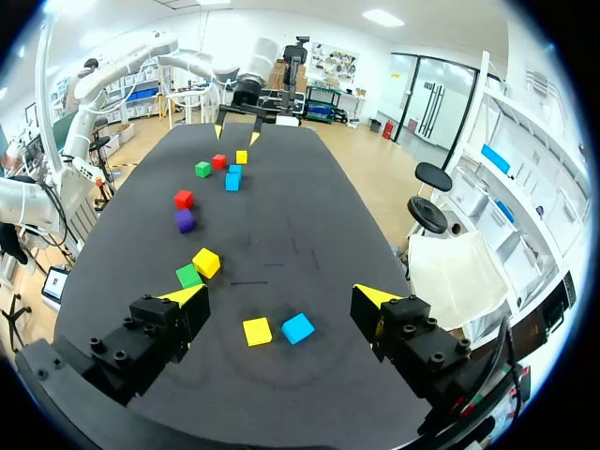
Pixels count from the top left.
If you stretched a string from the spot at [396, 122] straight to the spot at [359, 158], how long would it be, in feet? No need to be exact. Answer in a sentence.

distance from the spot at [396, 122] to the spot at [359, 158] is roughly 8 feet

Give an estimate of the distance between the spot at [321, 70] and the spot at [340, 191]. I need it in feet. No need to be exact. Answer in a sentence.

Going straight from the spot at [321, 70] to the spot at [340, 191] covers 15 feet.

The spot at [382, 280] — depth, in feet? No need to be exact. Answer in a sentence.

The camera is separated from the spot at [382, 280] by 1 foot.

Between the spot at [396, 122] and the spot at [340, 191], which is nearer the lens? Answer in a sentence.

Between the spot at [340, 191] and the spot at [396, 122], the one closer to the camera is the spot at [340, 191].

